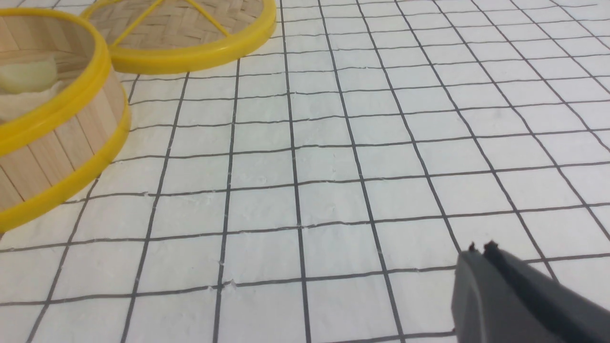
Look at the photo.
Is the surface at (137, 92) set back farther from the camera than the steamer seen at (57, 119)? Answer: yes
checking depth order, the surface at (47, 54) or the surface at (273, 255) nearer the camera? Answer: the surface at (273, 255)
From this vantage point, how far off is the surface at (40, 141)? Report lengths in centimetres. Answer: 27.1 centimetres
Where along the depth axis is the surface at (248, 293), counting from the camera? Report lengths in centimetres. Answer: 24.4 centimetres
